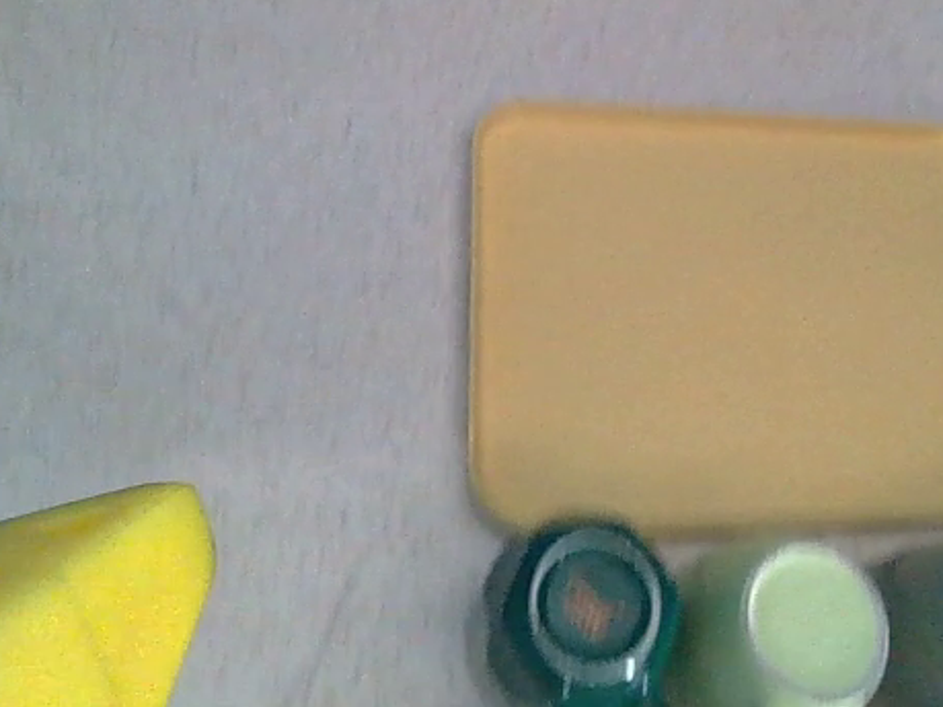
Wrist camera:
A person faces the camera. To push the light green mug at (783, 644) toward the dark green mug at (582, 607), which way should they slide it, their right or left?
right
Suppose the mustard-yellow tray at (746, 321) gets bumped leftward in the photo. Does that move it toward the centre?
yes
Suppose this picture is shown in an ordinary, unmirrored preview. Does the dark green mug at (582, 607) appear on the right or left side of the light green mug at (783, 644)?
left
